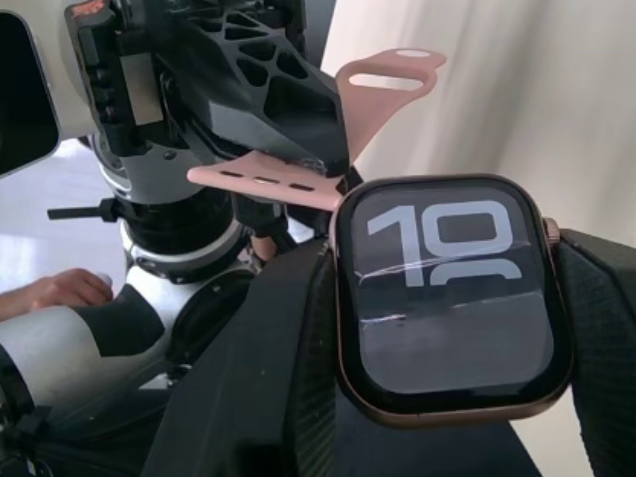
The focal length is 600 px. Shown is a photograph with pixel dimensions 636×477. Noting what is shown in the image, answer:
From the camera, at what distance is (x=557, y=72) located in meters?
0.217

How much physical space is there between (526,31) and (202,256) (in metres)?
0.205

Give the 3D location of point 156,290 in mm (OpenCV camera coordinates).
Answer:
(-90, 29, 358)

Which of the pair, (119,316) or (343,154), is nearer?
(343,154)

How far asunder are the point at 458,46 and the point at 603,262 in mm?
260

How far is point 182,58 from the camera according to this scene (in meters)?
0.144

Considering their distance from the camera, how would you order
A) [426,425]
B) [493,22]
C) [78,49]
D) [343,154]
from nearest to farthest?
1. [426,425]
2. [343,154]
3. [78,49]
4. [493,22]

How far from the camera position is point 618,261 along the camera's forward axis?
0.077 m

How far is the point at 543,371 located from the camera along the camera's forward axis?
0.081 meters

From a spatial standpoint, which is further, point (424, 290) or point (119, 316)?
point (119, 316)

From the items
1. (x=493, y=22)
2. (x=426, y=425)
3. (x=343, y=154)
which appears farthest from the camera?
(x=493, y=22)

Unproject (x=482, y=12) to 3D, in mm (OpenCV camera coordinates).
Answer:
(82, -113, 287)

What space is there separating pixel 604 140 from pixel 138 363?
269mm

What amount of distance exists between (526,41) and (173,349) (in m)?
0.251

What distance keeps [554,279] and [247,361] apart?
4.9 centimetres

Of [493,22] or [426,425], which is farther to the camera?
[493,22]

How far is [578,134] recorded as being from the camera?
7.88 inches

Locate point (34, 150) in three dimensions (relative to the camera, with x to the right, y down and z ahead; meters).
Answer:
(-0.068, -0.022, 0.152)

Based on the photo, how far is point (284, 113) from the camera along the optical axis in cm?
12.5

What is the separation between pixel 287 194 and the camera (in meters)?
0.116

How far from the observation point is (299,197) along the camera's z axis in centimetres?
11.5

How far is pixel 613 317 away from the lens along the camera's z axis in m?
0.072

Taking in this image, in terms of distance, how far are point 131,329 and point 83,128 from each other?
0.203 metres
